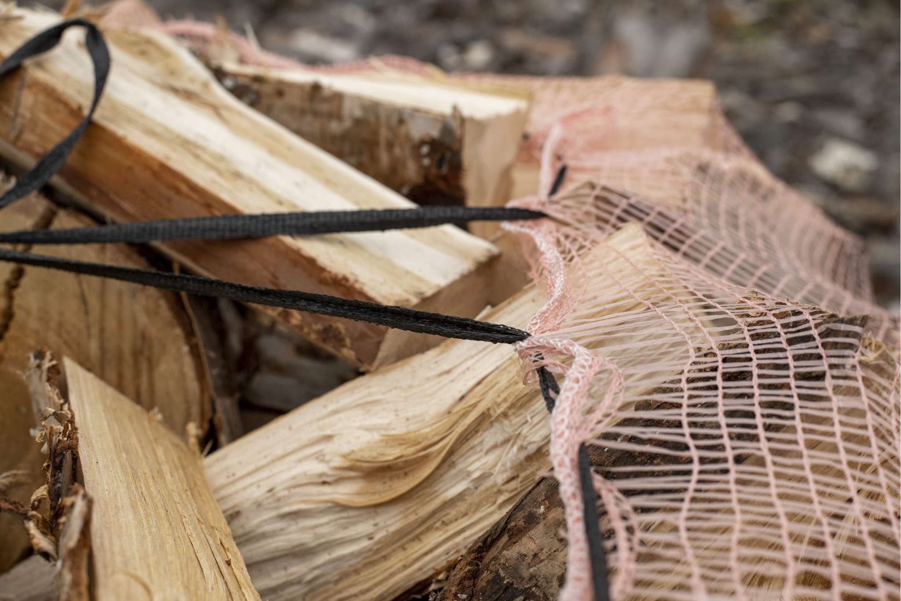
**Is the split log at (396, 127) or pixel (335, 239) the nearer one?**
pixel (335, 239)

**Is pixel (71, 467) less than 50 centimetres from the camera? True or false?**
true

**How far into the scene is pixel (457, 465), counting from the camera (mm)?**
448 millimetres

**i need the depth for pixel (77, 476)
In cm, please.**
40.4 centimetres

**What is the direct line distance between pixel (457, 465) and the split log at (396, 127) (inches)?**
9.1 inches

